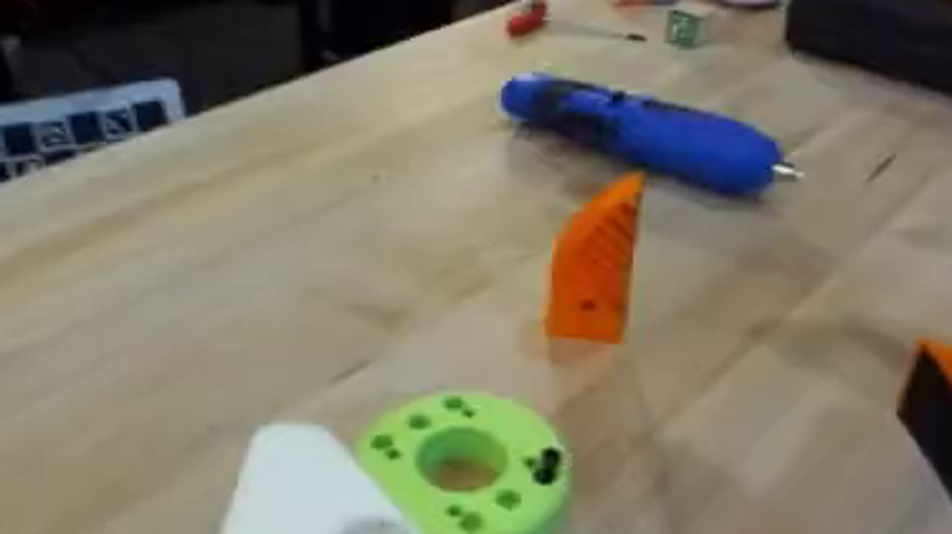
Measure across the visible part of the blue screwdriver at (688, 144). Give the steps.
Physical size ≈ 21.7 cm
Endpoints: (502, 89), (796, 177)
Size in the image = √((796 − 502)² + (177 − 89)²) = 307 px
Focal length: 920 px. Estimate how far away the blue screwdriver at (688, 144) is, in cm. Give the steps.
Depth = focal length × physical size / size in the image = 920 × 21.7 / 307 = 65.0 cm
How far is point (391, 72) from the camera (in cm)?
77.5
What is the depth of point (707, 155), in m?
0.591
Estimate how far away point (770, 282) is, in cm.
52.9
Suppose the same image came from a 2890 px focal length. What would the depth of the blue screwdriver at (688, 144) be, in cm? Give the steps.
Depth = focal length × physical size / size in the image = 2890 × 21.7 / 307 = 204.3 cm
